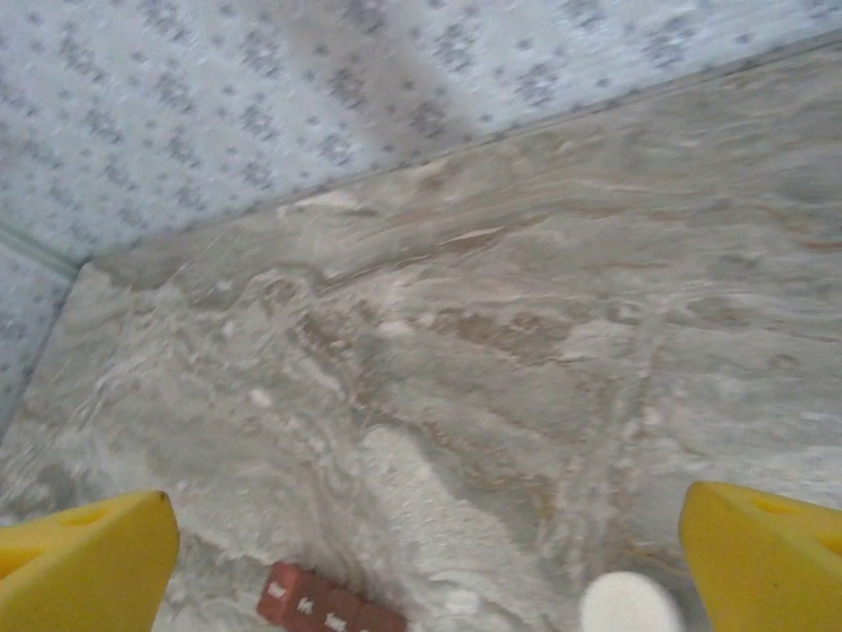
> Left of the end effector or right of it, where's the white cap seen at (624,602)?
Pretty sure it's right.
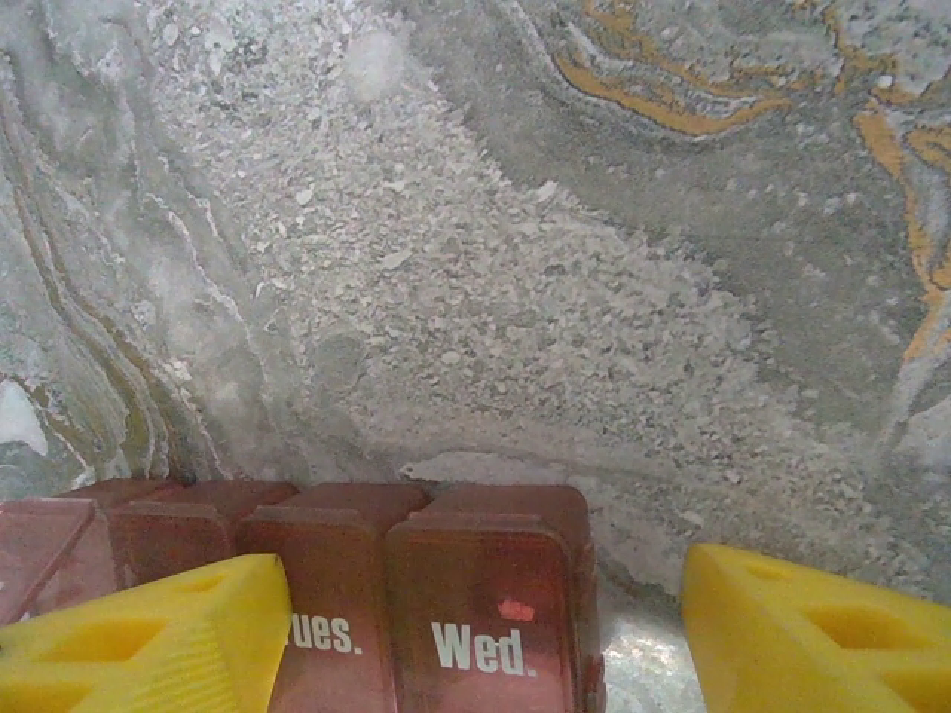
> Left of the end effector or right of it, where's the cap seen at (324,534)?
Pretty sure it's left.
